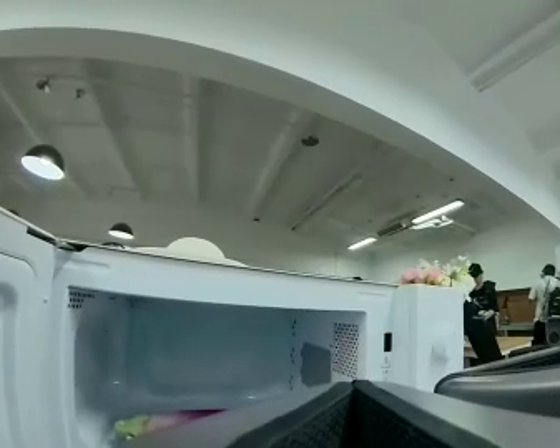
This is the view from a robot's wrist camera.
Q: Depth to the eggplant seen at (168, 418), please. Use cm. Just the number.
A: 21.5
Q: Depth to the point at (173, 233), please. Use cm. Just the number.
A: 493.7
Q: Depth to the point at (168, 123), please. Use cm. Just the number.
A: 329.9
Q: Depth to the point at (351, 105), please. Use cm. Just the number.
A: 140.1
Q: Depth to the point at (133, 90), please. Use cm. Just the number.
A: 279.9
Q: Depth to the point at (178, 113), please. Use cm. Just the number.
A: 313.0
